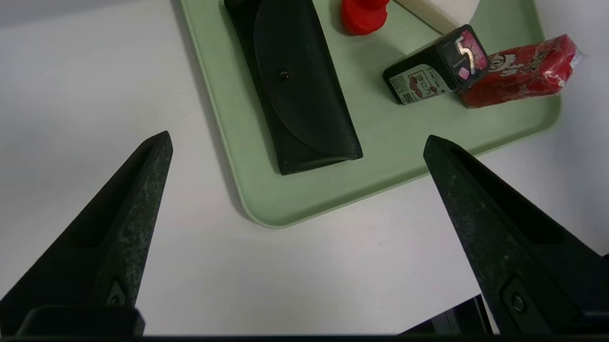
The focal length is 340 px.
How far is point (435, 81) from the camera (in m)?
0.281
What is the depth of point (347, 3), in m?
0.313
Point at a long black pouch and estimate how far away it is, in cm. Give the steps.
Pixel: (272, 11)
Edges: (255, 84), (331, 59)
Apparent span = √((331 − 255)² + (84 − 59)²) = 80 px
Actual span ≈ 6.8 cm
Distance from the camera = focal length × actual span ÷ apparent span = 340 × 6.8 ÷ 80 = 28.9 cm
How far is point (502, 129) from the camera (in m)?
0.371
